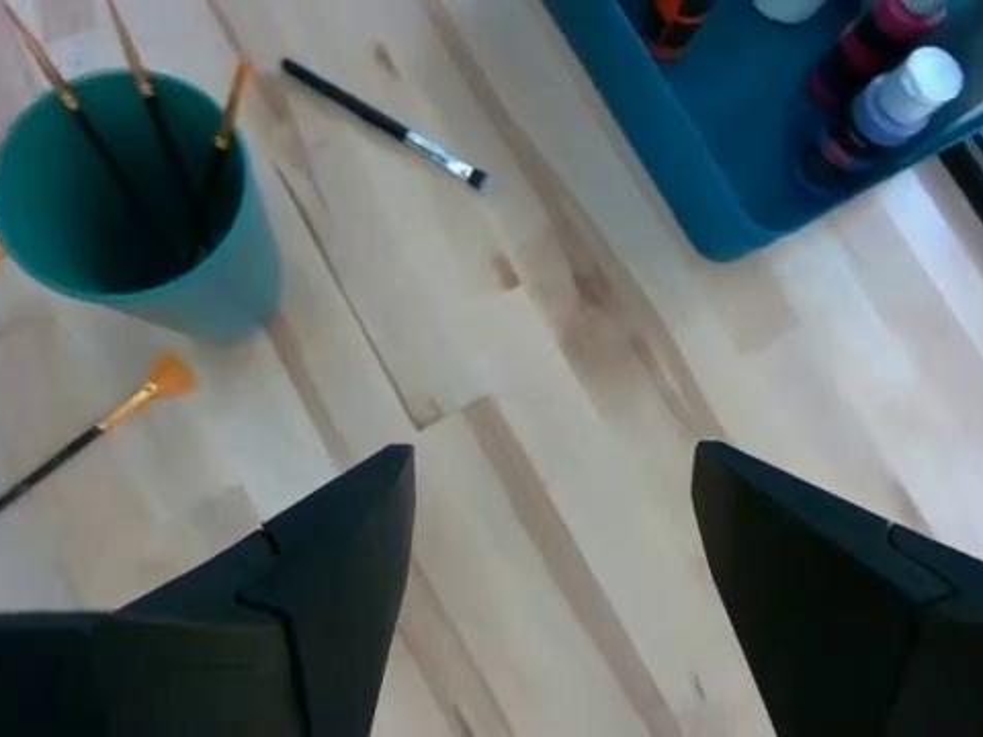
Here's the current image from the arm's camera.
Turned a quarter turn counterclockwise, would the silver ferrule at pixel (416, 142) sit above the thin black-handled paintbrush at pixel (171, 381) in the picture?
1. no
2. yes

2

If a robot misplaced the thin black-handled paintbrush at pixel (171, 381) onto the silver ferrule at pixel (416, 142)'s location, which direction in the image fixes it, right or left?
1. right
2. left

2

